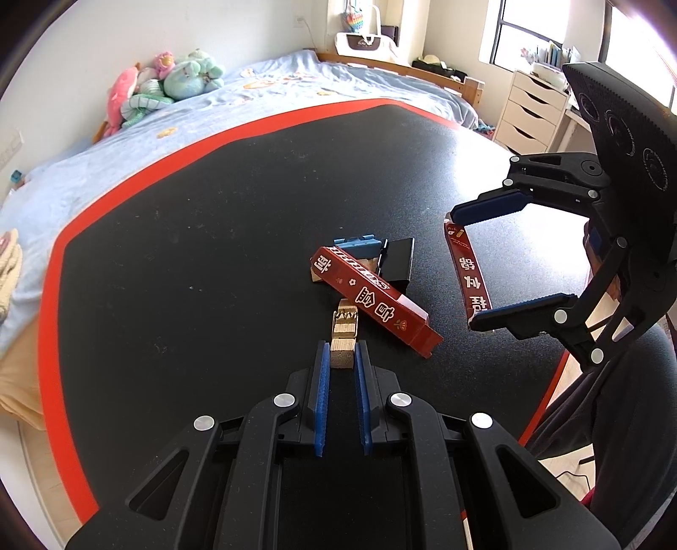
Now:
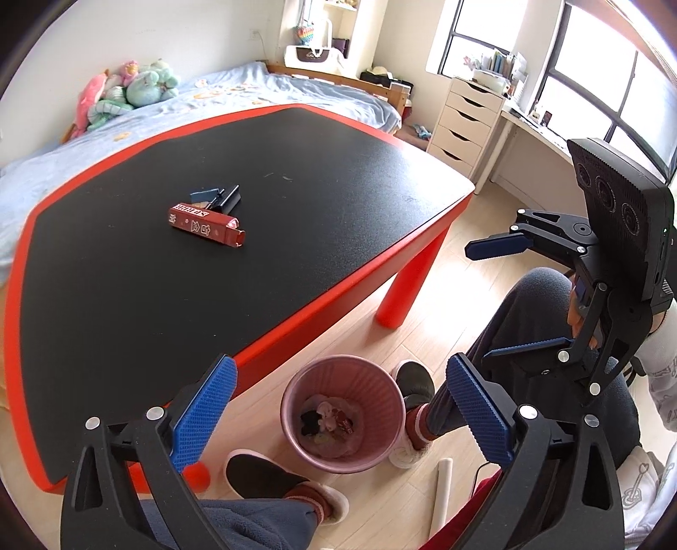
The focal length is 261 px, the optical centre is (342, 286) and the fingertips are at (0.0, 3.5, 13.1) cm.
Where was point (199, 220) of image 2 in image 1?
[377, 292]
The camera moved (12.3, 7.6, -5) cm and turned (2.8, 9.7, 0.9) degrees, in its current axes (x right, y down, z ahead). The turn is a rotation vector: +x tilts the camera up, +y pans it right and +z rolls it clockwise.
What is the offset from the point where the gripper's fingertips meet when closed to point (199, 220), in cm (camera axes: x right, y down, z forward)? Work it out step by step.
Match in image 1: (377, 292)
Lens distortion: too large to triangulate
Depth ≈ 21.0 cm
Right of the camera ≈ -13.2 cm
Down from the camera ≈ -6.1 cm
From the fingertips = (right, down, depth) - fingertips = (-13.2, -6.1, 21.0) - (0.0, 3.5, 13.1) = (-13.2, -9.6, 7.9) cm
Would closing now pinch that exact spot? no
